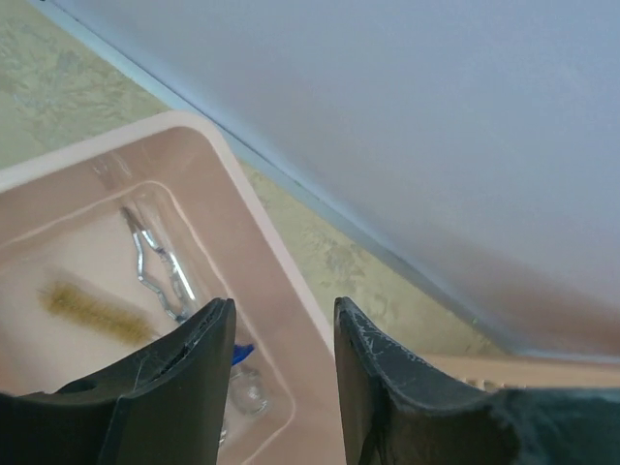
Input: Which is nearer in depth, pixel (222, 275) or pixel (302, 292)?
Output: pixel (302, 292)
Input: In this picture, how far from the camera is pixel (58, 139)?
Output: 36.0 centimeters
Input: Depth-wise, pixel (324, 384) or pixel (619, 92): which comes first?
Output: pixel (619, 92)
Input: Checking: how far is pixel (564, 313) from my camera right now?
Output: 50.3 centimeters
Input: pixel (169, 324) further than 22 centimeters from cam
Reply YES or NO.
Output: YES
